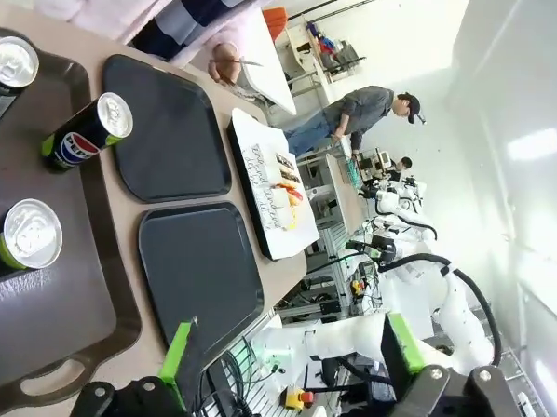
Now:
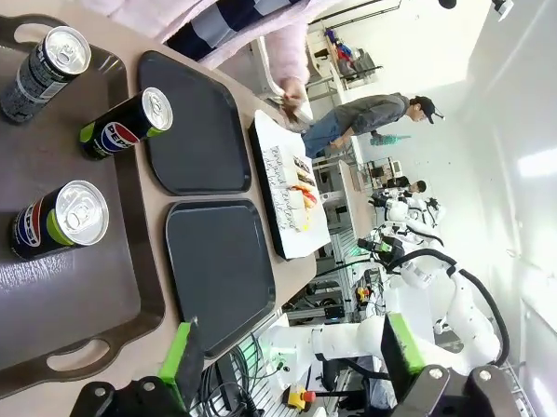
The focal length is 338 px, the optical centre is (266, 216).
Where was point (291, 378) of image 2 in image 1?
[287, 379]
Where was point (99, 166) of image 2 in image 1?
[63, 178]
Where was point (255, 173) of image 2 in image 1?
[236, 174]
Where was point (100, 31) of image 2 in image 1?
[59, 37]
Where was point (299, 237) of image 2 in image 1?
[286, 237]
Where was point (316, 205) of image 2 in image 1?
[302, 202]
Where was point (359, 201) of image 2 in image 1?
[348, 194]
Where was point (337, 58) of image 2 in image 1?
[320, 51]
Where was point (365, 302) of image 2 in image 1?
[361, 295]
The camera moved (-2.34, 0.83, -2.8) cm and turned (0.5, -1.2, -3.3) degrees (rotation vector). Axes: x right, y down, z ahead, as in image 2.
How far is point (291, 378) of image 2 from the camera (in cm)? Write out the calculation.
Same point in image 1: (287, 379)
Lens distortion: too large to triangulate
Estimated depth ≈ 104.6 cm
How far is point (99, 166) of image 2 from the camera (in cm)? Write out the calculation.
Same point in image 1: (63, 178)
Lens distortion: too large to triangulate
Estimated depth ≈ 40.0 cm
